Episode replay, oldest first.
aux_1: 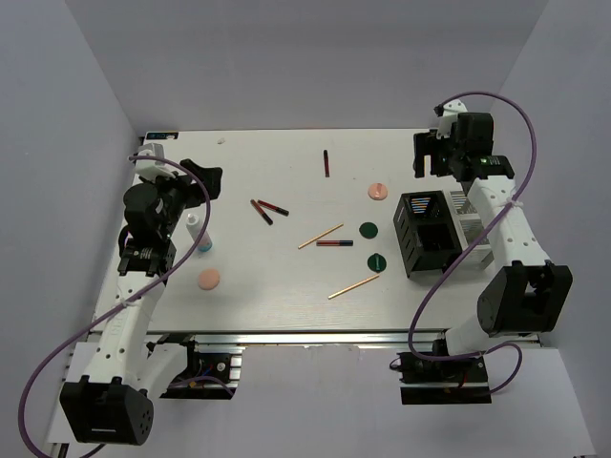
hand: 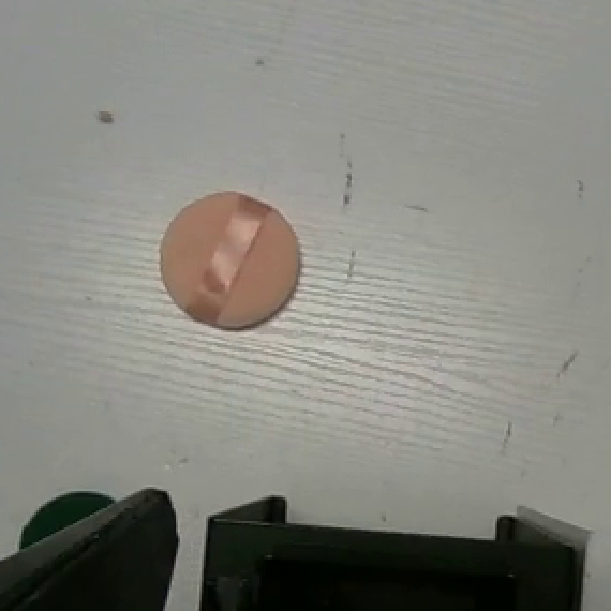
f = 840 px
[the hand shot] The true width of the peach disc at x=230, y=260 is 2.4 inches.
